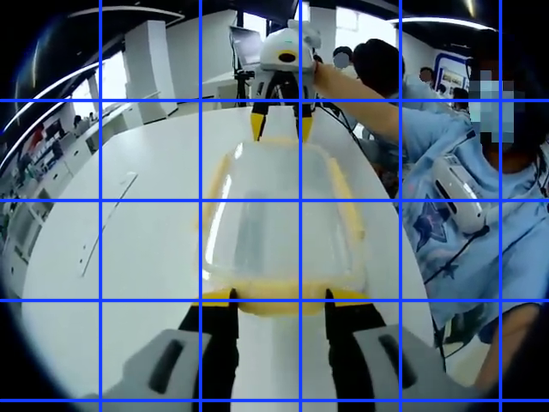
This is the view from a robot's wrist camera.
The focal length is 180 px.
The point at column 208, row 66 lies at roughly 317.5 cm from the camera.
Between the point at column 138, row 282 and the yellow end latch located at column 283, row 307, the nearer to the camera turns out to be the yellow end latch located at column 283, row 307.
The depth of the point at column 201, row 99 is 383.6 cm.
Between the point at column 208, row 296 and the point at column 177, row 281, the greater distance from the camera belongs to the point at column 177, row 281.
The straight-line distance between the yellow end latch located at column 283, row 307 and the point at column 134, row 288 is 22.2 cm.
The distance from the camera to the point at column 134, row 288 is 17.1 cm.
